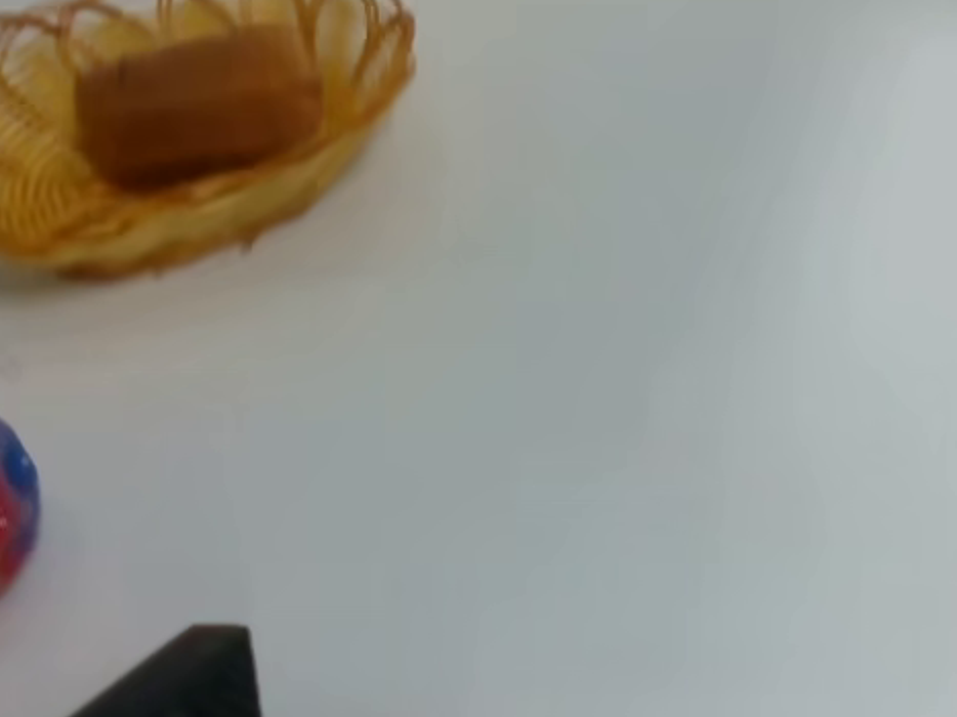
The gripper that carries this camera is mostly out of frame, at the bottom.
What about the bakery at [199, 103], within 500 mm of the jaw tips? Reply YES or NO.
YES.
